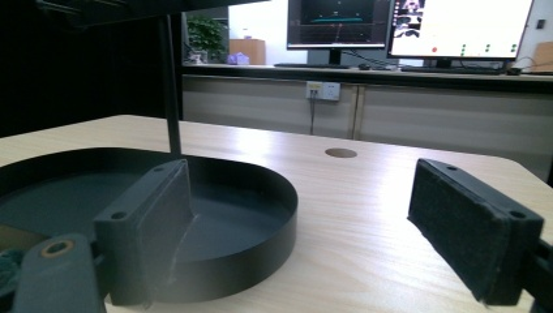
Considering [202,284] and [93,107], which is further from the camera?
[93,107]

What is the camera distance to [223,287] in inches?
6.53

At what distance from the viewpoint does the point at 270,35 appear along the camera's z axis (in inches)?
83.71

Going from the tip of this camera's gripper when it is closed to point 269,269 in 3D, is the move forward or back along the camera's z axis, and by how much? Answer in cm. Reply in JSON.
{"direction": "forward", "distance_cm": 7.1}

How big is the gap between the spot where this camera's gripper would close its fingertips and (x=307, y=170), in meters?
0.26

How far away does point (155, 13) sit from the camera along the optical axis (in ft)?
0.84

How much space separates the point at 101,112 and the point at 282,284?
1.07 metres

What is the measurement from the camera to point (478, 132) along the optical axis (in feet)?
3.79

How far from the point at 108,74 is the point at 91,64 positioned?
0.205 feet

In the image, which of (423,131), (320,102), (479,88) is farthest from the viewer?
(320,102)

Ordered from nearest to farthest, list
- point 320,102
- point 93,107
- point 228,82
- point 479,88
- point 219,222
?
point 219,222 → point 93,107 → point 479,88 → point 320,102 → point 228,82

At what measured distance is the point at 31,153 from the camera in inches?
16.11

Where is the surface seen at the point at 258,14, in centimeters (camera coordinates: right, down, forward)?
(-12.8, -105.8, 211.7)

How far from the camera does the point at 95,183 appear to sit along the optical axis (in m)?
0.31

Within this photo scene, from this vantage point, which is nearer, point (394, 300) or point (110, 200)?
point (394, 300)

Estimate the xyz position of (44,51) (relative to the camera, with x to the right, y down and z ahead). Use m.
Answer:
(-0.704, -0.319, 0.857)

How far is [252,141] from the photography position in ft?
1.61

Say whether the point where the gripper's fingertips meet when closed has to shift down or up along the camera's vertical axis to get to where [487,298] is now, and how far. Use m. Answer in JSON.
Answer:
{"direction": "down", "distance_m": 0.027}

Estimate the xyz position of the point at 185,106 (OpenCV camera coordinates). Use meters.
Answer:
(-0.546, -0.302, 1.715)

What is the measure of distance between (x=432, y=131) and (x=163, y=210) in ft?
4.52

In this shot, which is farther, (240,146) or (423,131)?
(423,131)

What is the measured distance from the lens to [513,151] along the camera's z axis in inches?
43.60

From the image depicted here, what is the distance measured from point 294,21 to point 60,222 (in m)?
1.75

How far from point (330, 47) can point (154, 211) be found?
1788 mm

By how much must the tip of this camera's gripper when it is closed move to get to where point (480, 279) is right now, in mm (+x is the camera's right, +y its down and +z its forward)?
(40, 23, -45)

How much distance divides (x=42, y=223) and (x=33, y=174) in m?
0.10

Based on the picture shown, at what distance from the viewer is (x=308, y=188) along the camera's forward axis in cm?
31.6
